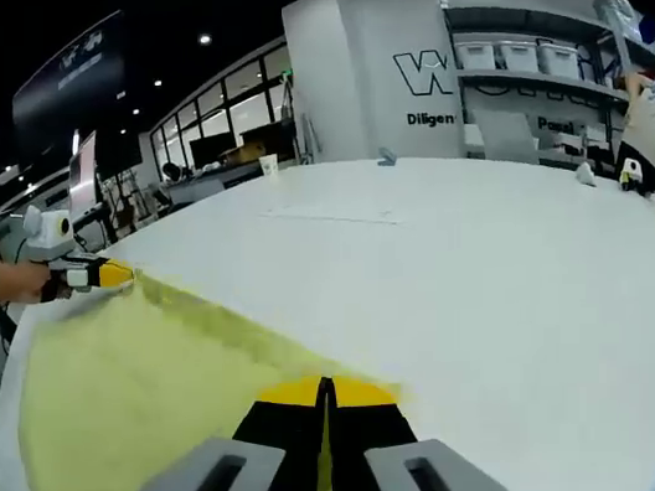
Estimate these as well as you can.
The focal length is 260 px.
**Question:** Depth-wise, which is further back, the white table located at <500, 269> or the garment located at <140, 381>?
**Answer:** the white table

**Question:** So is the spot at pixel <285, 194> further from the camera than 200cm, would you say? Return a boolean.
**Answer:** false

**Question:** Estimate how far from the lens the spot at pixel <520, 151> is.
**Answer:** ~112.5cm

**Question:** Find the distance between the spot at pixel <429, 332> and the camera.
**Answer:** ~15.2cm

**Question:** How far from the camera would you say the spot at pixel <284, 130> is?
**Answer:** ~256.4cm

